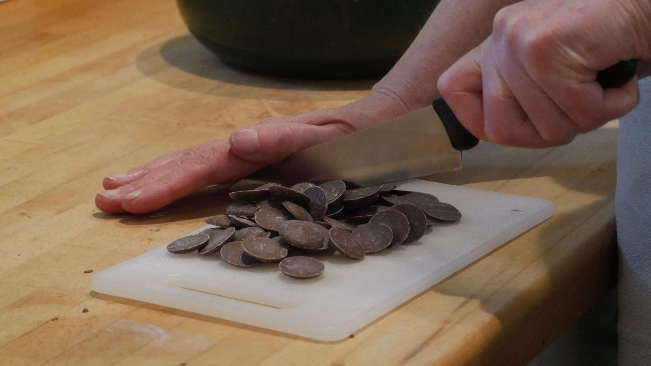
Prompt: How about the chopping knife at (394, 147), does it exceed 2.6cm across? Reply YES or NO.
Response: YES

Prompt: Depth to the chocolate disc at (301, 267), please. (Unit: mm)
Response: ~549mm

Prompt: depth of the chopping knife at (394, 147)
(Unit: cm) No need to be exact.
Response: ~64cm

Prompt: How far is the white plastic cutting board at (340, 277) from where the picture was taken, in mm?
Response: ~552mm

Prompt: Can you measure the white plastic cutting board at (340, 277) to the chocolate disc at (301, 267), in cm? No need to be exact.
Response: ~2cm

